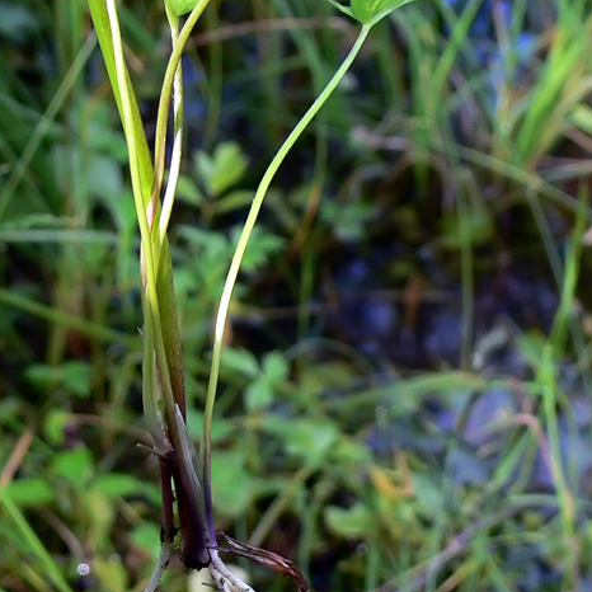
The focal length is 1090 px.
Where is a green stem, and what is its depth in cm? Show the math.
Pixel: (240, 255)
Edges: (206, 499), (366, 27)
Apparent size = sqrt((366 - 206)^2 + (499 - 27)^2) = 498 px
True size ≈ 13.6 cm
Depth = focal length * true size / apparent size = 1090 * 13.6 / 498 = 29.8 cm
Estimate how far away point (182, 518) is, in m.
0.323
